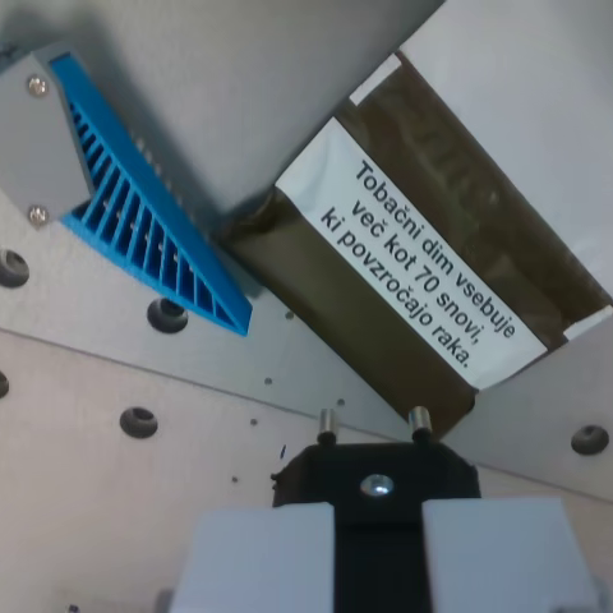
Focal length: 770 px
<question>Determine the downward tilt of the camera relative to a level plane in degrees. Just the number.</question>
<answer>65</answer>
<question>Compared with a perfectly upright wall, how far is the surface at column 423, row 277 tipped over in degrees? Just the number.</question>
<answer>78</answer>
